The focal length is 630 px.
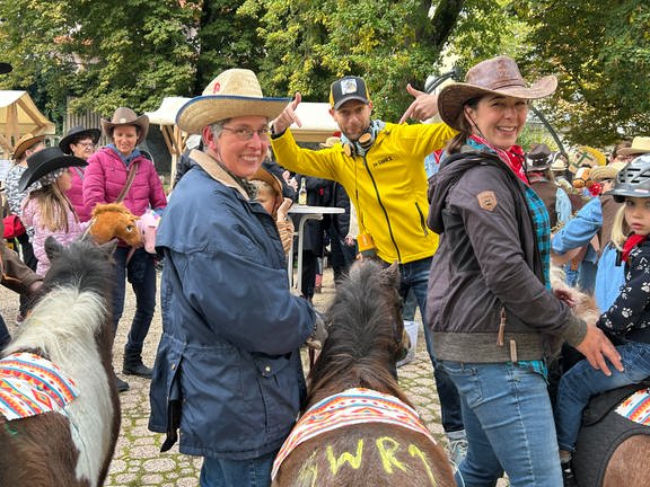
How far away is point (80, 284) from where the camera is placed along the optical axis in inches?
127

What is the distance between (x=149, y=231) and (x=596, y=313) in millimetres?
3429

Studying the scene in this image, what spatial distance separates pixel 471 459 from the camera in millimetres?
2738

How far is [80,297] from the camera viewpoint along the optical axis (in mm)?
3125

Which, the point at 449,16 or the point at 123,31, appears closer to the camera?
the point at 449,16

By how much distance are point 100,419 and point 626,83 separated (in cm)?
1279

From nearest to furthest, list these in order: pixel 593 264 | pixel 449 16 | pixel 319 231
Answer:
pixel 593 264, pixel 319 231, pixel 449 16

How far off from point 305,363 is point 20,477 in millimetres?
3861

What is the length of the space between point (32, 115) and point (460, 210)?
1706 centimetres

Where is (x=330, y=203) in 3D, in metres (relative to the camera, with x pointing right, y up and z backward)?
(0.07, 0.54, -8.52)

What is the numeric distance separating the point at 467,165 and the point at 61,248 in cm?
228

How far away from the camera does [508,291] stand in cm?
218

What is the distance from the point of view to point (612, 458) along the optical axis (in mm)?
2452

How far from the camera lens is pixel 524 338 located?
90.7 inches

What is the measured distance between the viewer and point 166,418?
92.1 inches

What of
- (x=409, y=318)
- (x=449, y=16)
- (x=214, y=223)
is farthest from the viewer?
(x=449, y=16)

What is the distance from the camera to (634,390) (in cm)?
252

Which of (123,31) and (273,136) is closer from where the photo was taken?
(273,136)

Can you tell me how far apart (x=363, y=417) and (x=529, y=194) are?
3.52 ft

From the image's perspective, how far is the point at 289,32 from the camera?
57.5ft

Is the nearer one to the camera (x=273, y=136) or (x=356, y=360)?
(x=356, y=360)

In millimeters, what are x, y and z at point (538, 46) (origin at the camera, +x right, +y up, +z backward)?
(5972, 5501, -17728)

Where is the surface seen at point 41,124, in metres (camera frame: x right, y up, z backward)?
(-7.75, 3.25, -17.12)
